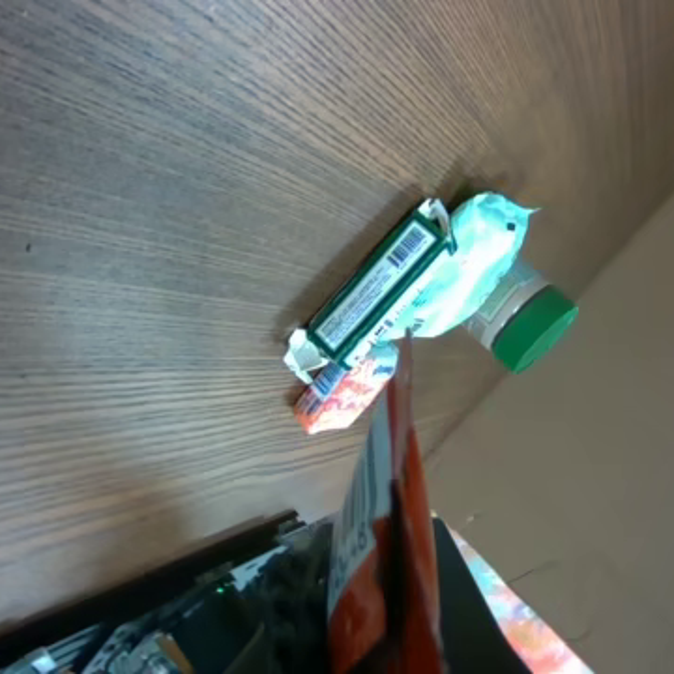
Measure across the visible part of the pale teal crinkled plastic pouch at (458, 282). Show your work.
Actual size ≈ 10.5 cm
Edge pixels: (430, 336), (505, 197)
Apparent size = √((505 - 430)² + (336 - 197)²) = 158 px
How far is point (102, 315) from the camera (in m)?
0.225
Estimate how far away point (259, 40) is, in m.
0.187
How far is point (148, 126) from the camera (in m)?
0.182
